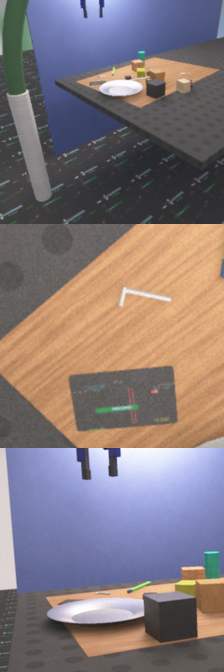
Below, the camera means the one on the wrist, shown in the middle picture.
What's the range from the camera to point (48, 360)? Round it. ~42 centimeters
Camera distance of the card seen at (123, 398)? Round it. ~43 centimeters
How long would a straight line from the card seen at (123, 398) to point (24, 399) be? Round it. ~8 centimeters
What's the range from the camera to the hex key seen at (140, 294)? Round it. ~39 centimeters
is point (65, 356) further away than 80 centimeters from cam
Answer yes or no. No
